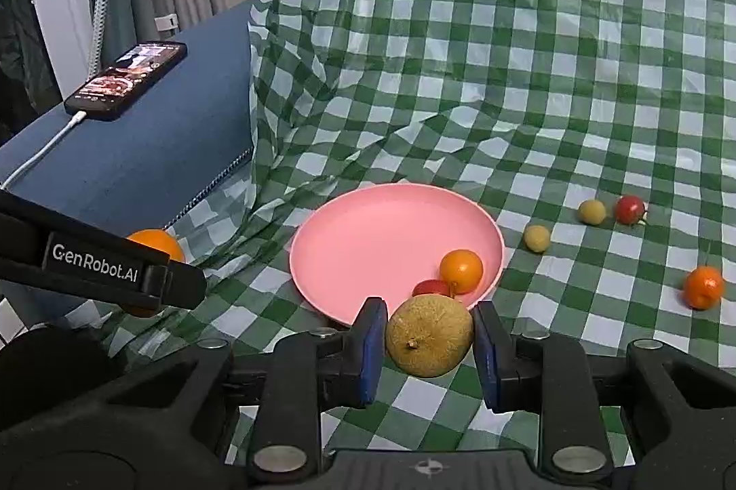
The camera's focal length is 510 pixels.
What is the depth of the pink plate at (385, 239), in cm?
47.6
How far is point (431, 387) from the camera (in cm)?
36.8
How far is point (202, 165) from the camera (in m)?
0.518
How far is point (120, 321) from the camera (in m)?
0.383
